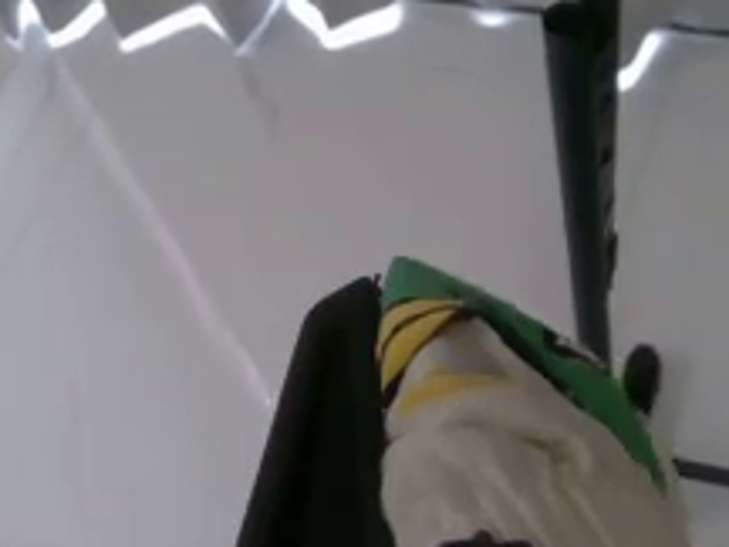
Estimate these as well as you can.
What is the distance between the camera and point x=349, y=163? Answer in a sentence. -> It's 1.47 m away.
Which is farther out, point x=241, y=450 or point x=275, y=1? Answer in a sentence. -> Point x=275, y=1 sits farther back.
please estimate depth for point x=413, y=207
Tell me briefly. -> 1.42 m or so.
